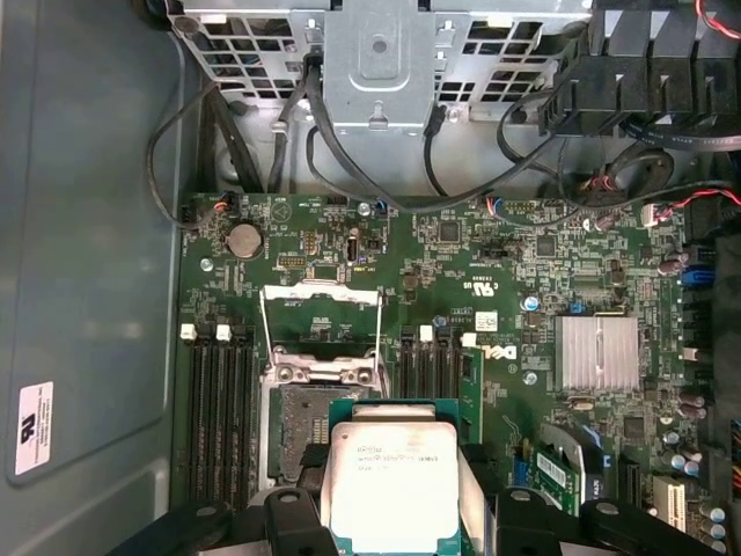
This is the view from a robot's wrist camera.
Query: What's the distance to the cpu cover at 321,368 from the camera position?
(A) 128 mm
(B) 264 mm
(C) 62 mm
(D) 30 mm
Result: B
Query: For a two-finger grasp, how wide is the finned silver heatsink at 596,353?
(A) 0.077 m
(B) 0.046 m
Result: B
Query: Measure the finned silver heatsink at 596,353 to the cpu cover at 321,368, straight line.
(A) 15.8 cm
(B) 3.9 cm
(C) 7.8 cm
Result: A
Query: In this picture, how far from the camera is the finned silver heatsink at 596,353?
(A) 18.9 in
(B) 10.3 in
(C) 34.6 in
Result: B
